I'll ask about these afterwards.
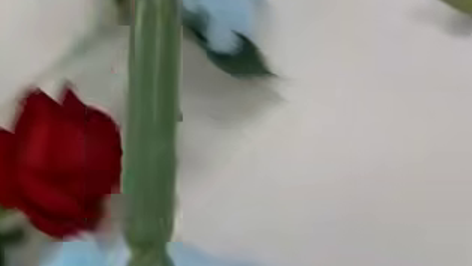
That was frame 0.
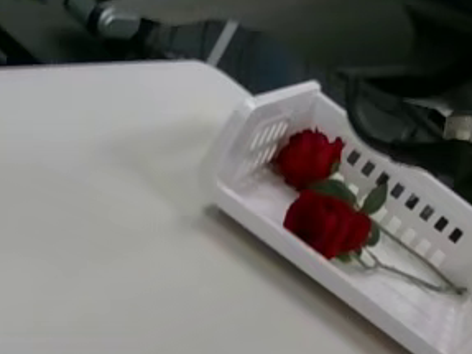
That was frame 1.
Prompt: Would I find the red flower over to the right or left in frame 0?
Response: left

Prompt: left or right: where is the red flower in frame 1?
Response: right

